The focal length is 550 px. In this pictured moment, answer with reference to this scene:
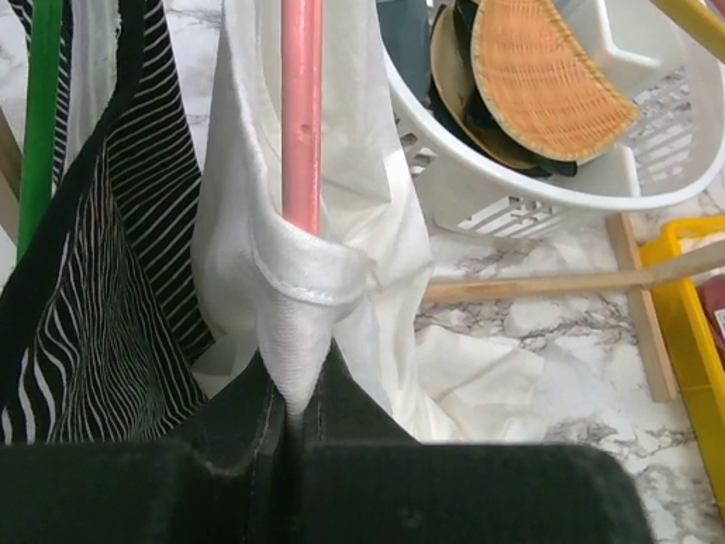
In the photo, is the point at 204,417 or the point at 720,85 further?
the point at 720,85

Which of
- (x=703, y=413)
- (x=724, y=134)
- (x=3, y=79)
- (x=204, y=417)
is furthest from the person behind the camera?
(x=703, y=413)

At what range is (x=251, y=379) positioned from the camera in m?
0.106

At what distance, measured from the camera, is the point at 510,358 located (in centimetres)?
58.1

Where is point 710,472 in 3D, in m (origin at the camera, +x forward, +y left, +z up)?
(0.623, -0.385, -0.223)

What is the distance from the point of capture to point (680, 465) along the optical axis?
620 mm

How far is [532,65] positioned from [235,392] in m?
0.615

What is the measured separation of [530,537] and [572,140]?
0.621 m

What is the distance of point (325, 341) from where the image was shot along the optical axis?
0.102m

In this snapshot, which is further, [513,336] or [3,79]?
[513,336]

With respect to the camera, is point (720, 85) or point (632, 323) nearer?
point (720, 85)

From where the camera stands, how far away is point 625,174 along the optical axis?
57.6 cm

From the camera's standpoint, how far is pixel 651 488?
59.8 centimetres

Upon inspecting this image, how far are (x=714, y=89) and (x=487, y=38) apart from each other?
0.786ft

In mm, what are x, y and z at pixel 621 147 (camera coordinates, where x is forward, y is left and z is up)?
(592, -272, 131)

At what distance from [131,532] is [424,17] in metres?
0.544

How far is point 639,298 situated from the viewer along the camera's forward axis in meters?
0.650

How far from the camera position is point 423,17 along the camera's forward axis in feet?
1.673

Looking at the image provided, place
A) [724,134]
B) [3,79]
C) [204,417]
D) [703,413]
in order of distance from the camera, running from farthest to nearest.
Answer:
1. [703,413]
2. [724,134]
3. [3,79]
4. [204,417]

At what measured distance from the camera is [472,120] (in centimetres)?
55.2

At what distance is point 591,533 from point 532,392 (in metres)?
0.585

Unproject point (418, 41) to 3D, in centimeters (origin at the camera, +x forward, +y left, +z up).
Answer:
(51.8, -5.2, 21.5)

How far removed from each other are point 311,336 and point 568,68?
2.082 ft
